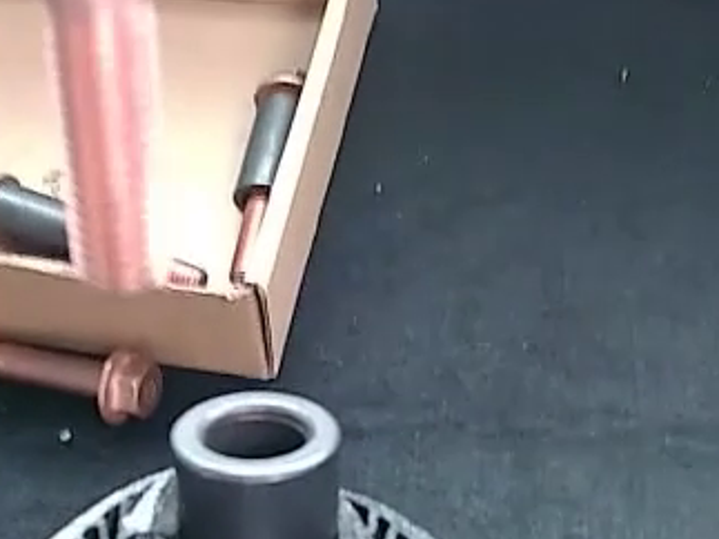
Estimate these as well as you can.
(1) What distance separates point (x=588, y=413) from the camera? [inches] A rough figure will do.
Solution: 10 in, roughly.
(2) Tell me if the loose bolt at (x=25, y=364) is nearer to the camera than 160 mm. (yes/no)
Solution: no
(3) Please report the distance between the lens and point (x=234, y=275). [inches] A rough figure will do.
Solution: The depth is 11 in.
